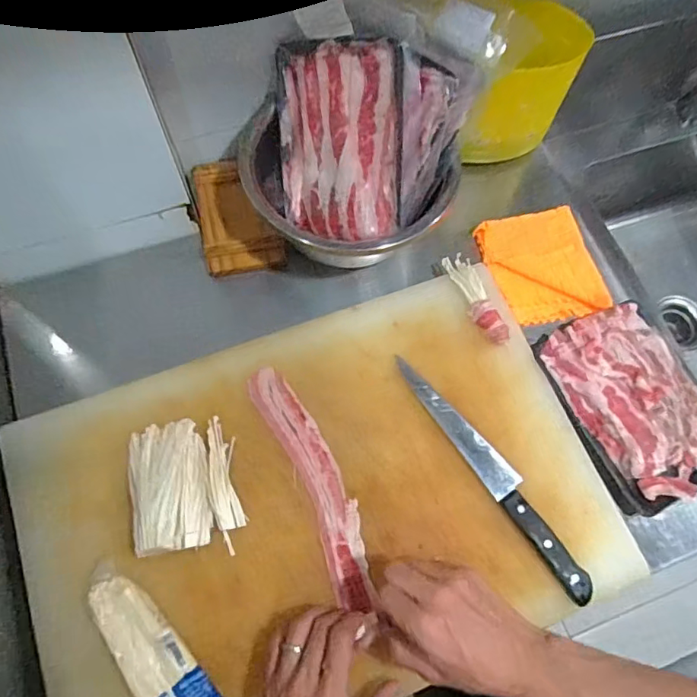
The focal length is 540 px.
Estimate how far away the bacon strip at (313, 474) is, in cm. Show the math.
Edge pixels: (268, 367), (372, 611)
Real span across the view ~ 28.2 cm
Span in the image = sqrt((372 - 268)**2 + (611 - 367)**2) = 265 px
Distance from the camera = focal length * real span / span in the image = 540 * 28.2 / 265 = 57.5 cm
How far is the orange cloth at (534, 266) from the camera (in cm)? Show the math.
Edge pixels: (517, 215), (566, 320)
Real span across the view ~ 14.9 cm
Span in the image = sqrt((566 - 517)**2 + (320 - 215)**2) = 116 px
Distance from the camera = focal length * real span / span in the image = 540 * 14.9 / 116 = 69.4 cm
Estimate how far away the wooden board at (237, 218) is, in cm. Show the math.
Edge pixels: (228, 159), (248, 272)
Real span across the view ~ 15.0 cm
Span in the image = sqrt((248 - 228)**2 + (272 - 159)**2) = 115 px
Distance from the camera = focal length * real span / span in the image = 540 * 15.0 / 115 = 70.4 cm
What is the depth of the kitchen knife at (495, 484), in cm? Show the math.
Edge pixels: (400, 357), (589, 601)
Real span across the view ~ 33.3 cm
Span in the image = sqrt((589 - 400)**2 + (601 - 357)**2) = 309 px
Distance from the camera = focal length * real span / span in the image = 540 * 33.3 / 309 = 58.2 cm
